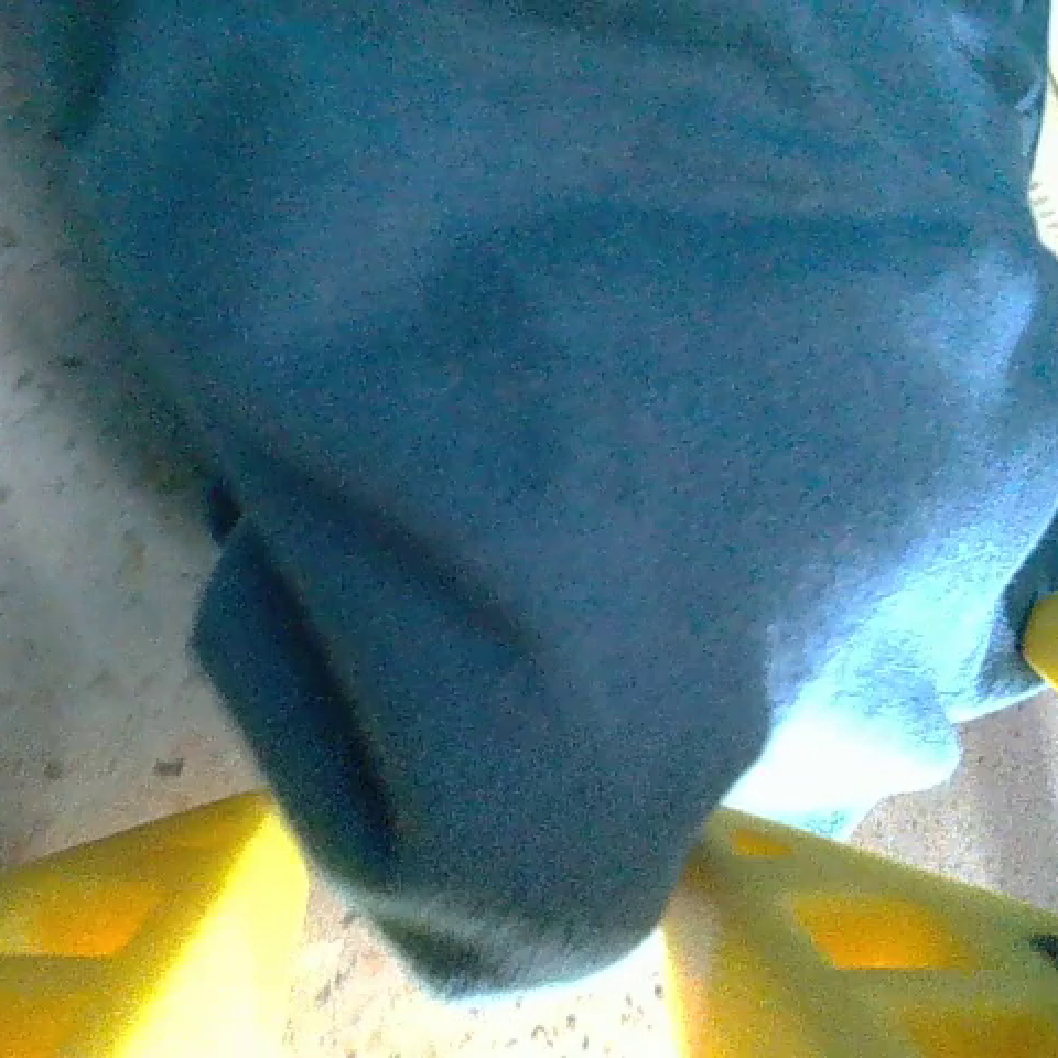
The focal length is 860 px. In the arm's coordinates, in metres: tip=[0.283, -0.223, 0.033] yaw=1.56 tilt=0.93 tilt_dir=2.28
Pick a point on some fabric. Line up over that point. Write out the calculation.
Fabric: at (629, 384)
Where the gripper would land: (476, 843)
Offset right in the picture ≈ 0.008 m
Offset up in the picture ≈ 0.049 m
Picture right, in the arm's axes = (cos(yaw), sin(yaw)) = (cos(1.56), sin(1.56)) = (0.011, 1.000)
Picture up, in the arm's axes = (-sin(yaw), cos(yaw)) = (-1.000, 0.011)
Move = offset right × picture right + offset up × picture up = 0.008 × (0.011, 1.000) + 0.049 × (-1.000, 0.011) = (-0.049, 0.009) m
Target = tip + move = (0.283, -0.223) + (-0.049, 0.009) = (0.234, -0.214) m
Distance to move = √((-0.049)² + 0.009²) = 0.050 m
Already lined up (within 0.02 m)? 0.050 ≥ 0.02, so no
